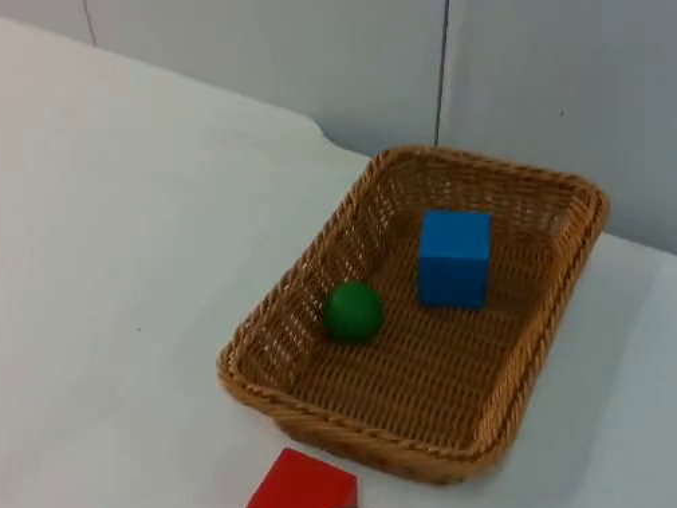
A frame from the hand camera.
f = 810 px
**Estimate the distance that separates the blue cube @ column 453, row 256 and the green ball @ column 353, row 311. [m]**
0.081 meters.

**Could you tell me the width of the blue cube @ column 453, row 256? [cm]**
4.9 centimeters.

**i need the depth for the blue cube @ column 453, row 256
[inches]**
22.6 inches.

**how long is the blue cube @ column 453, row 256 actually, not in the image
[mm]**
70 millimeters.

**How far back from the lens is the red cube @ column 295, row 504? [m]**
0.463 meters.

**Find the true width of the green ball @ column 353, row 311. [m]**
0.044 meters.

